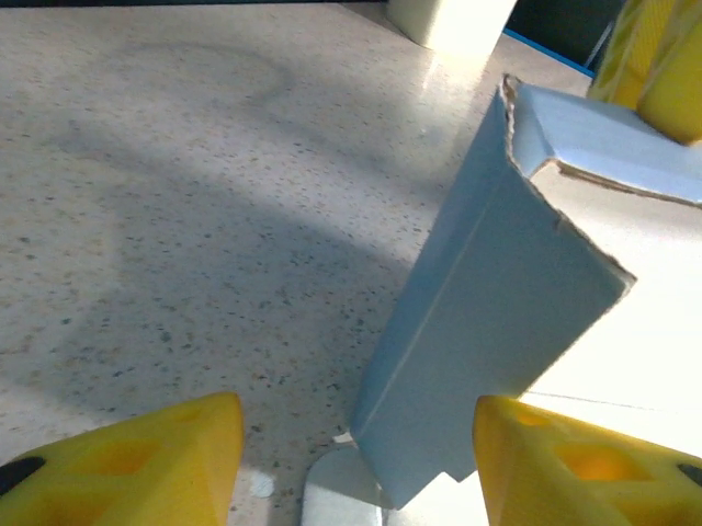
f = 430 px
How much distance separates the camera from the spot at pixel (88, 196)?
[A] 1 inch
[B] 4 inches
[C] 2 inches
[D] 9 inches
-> D
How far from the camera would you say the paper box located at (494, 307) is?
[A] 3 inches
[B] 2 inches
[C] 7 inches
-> A
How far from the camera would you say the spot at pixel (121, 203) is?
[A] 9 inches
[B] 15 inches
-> A
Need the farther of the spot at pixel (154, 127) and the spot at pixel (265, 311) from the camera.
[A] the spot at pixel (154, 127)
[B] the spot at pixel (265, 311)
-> A
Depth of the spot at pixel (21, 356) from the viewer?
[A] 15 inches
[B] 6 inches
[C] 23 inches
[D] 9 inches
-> B
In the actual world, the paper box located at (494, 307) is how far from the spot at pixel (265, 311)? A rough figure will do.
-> 5 inches
